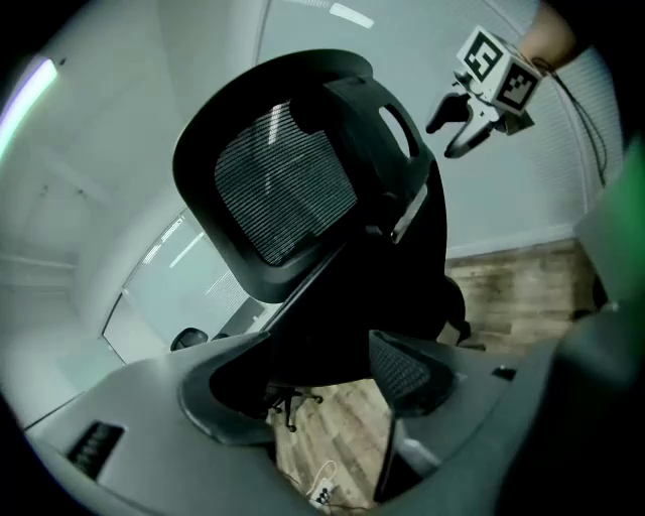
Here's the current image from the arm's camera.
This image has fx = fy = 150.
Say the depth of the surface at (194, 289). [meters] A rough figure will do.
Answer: It's about 1.50 meters away.
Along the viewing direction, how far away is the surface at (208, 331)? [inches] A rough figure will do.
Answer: Close to 59 inches.
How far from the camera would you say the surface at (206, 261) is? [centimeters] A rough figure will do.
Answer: 159 centimeters or so.
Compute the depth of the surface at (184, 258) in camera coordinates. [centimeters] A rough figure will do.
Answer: 149 centimeters or so.
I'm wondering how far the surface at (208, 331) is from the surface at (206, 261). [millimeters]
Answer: 854 millimeters
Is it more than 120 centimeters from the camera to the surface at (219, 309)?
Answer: Yes
